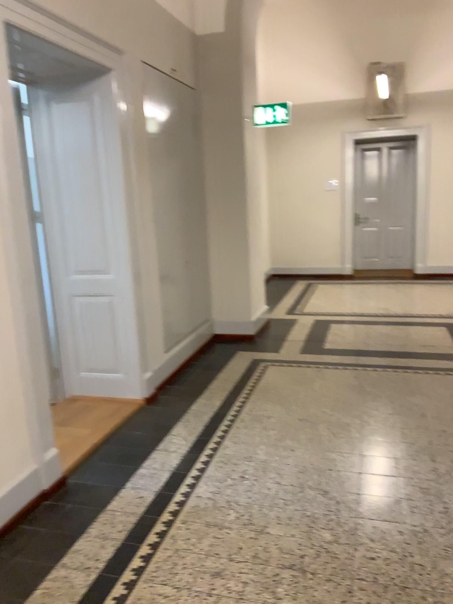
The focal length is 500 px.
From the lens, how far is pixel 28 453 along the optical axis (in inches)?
100

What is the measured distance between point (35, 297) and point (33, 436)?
28.1 inches

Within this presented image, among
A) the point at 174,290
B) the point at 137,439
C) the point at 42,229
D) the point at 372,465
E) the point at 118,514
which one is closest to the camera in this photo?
the point at 118,514

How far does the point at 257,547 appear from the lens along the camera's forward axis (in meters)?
2.17

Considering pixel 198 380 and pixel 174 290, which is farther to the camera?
pixel 174 290

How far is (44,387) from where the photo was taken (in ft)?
9.11

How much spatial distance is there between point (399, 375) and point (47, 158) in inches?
124

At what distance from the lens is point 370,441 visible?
3041 mm

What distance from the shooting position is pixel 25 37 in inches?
101

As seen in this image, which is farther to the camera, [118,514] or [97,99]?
[97,99]

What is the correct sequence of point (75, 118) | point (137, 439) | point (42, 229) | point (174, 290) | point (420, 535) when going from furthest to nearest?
point (174, 290)
point (42, 229)
point (75, 118)
point (137, 439)
point (420, 535)

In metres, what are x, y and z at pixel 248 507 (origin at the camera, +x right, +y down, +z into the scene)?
(0.10, 1.01, 2.45)

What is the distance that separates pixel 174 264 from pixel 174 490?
2287 mm

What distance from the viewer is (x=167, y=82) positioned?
14.0 feet

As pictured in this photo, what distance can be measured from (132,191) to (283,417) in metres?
1.89

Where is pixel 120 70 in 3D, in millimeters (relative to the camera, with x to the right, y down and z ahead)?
(-718, -1538, 3383)

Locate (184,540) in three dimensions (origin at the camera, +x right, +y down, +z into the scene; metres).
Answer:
(-0.19, 1.06, 2.23)

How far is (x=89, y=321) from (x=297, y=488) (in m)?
1.99

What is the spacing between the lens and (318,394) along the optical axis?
3.79 meters

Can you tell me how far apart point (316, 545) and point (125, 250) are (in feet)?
7.45

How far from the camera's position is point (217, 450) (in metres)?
3.02

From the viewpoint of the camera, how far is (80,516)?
244 centimetres

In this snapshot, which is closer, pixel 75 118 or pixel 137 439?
pixel 137 439
